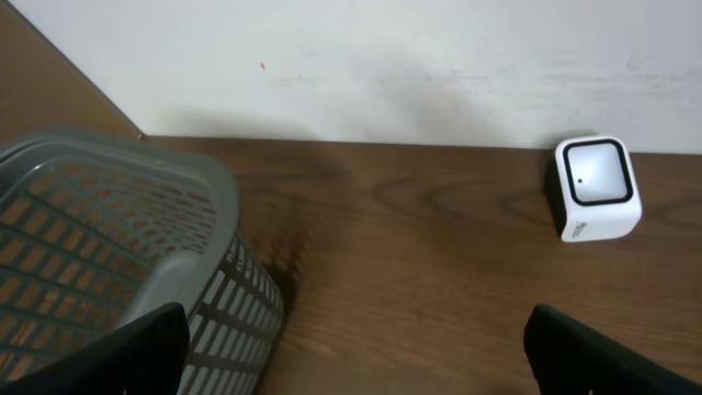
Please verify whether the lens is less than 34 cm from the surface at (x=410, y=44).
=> No
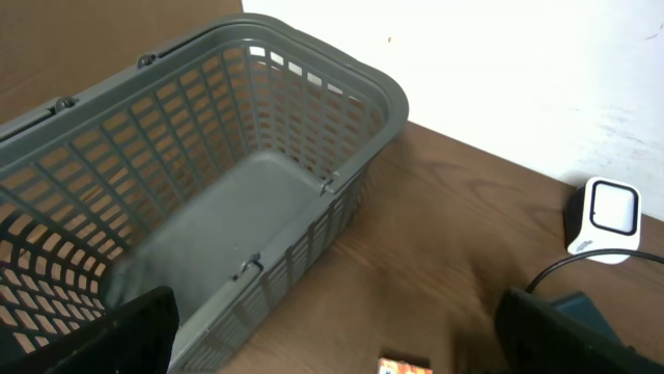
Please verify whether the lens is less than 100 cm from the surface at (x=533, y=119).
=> Yes
